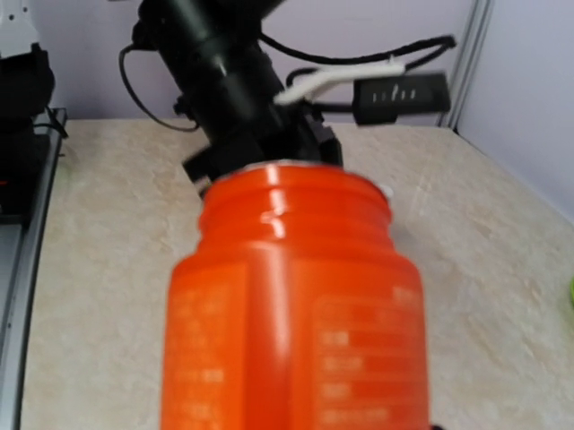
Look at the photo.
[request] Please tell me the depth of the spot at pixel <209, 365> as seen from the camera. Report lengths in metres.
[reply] I'd say 0.066 metres.
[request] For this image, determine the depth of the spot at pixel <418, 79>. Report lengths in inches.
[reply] It's about 9.1 inches away.
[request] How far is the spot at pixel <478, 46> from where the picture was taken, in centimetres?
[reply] Maybe 83.4 centimetres.
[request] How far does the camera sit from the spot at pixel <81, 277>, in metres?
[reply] The spot at pixel <81, 277> sits about 0.378 metres away.
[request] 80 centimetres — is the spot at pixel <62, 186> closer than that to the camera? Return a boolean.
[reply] true
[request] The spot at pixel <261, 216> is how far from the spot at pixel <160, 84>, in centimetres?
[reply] Roughly 69.4 centimetres.
